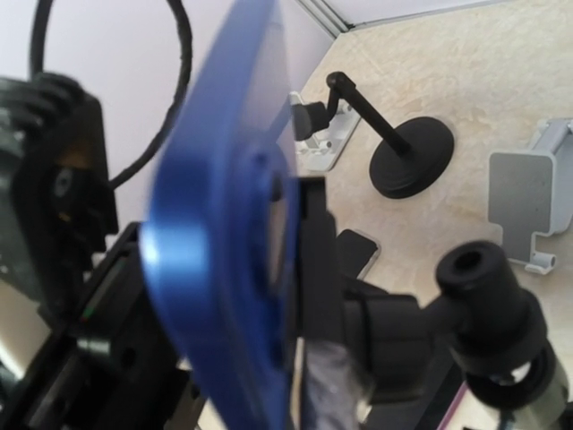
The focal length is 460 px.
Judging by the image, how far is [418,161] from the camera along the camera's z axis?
0.507m

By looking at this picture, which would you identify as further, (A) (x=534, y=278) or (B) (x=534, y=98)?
(B) (x=534, y=98)

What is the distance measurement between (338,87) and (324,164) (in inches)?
8.38

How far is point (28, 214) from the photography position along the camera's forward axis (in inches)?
3.52

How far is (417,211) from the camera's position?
49.0 cm

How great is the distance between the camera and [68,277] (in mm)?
111

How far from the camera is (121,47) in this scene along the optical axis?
74.5 centimetres

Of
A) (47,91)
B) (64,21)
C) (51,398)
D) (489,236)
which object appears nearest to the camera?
(47,91)

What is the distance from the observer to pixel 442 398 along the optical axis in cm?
34.4

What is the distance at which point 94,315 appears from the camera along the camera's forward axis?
13.8cm

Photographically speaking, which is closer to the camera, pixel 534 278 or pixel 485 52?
pixel 534 278

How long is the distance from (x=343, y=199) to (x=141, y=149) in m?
0.404

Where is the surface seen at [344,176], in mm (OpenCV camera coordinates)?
(85, -54, 626)

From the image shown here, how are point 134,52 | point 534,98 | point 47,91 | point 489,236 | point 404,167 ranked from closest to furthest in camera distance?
1. point 47,91
2. point 489,236
3. point 534,98
4. point 404,167
5. point 134,52

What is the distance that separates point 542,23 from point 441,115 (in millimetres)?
171

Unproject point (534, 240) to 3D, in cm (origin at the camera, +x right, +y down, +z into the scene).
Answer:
(20.8, 2.1, 34.7)

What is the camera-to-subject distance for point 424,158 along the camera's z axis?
504mm

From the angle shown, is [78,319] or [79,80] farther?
[79,80]

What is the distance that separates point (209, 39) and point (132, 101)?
0.189m

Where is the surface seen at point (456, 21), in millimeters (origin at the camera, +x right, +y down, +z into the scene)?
(258, -287, 623)

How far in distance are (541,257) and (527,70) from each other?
24.3 cm

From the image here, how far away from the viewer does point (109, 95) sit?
75.4 centimetres
